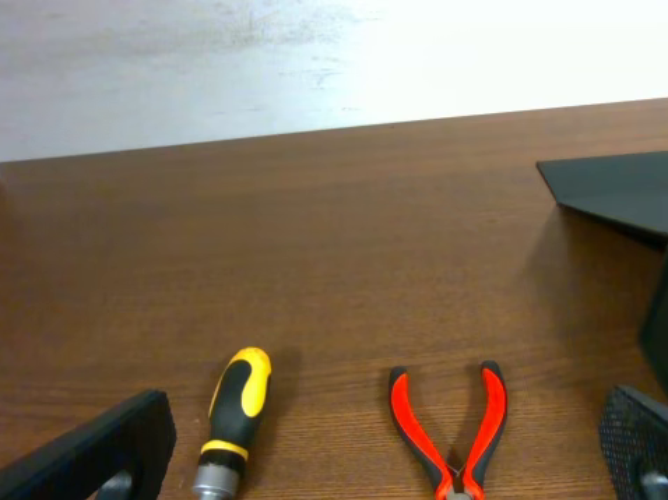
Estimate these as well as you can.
If the picture were mirrored horizontally, on which side of the screwdriver at <241, 391> would the red-orange-handled pliers at <414, 435> show up, right or left?
a) left
b) right
a

If the red-orange-handled pliers at <414, 435> and the screwdriver at <241, 391> swapped places, on which side of the red-orange-handled pliers at <414, 435> would the screwdriver at <241, 391> then be in the image, left or right?
a) left
b) right
b

